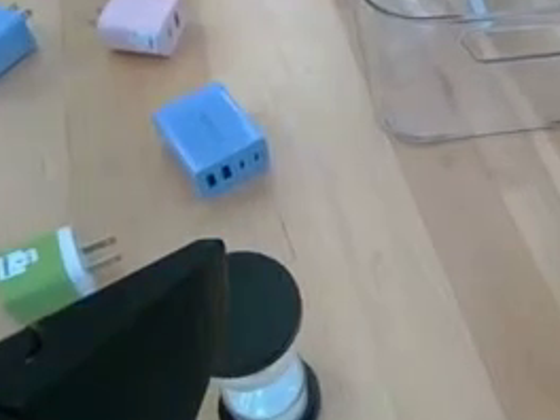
Query: Tell me which of the black-capped sand timer at pixel (259,351) and the spot at (550,83) is more distant from the lens.
Result: The spot at (550,83).
Query: Which of the spot at (423,391) and the spot at (285,155) is at the front, depth-wise?
Result: The spot at (423,391).
Query: What depth would a depth sensor at the camera report for the spot at (336,376)?
Result: 33.8 centimeters.
Query: how far apart the black-capped sand timer at pixel (259,351) and the spot at (285,155)
Result: 19.2 centimeters.
Query: quick q: the spot at (20,255) farther from cam than the spot at (266,365)?
Result: Yep.
